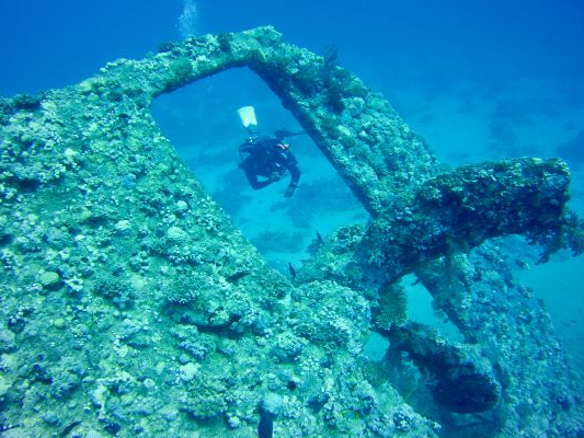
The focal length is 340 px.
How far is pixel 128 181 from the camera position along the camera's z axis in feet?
15.0

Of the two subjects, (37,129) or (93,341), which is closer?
(93,341)

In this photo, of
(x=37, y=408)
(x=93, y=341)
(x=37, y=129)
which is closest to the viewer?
(x=37, y=408)

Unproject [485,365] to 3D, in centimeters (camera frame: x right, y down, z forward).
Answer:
(272, 205, 483)

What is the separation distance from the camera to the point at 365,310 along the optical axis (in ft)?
15.3

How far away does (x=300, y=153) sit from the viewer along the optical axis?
25.2 m

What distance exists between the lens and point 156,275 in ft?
13.6

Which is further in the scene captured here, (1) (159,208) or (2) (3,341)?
(1) (159,208)

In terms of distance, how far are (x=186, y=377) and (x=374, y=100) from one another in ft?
23.3

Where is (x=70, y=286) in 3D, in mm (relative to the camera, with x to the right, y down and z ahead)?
(-2352, 716, 3604)

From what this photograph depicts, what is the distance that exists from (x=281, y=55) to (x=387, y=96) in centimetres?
3014

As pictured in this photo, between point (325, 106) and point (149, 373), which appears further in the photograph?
point (325, 106)

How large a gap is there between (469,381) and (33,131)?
261 inches

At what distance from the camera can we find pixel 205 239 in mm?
4655

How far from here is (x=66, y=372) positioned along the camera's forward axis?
10.3ft

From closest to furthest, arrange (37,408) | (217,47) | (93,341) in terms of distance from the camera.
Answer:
(37,408), (93,341), (217,47)

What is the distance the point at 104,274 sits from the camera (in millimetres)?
3861

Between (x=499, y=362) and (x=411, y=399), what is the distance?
212cm

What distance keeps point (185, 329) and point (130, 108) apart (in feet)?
11.3

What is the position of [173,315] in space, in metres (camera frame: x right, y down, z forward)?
(-1.37, 1.12, 3.94)

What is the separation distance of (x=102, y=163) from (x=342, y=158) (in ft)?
14.3

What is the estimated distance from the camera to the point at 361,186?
6.81 meters

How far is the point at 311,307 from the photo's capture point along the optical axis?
4.57 metres
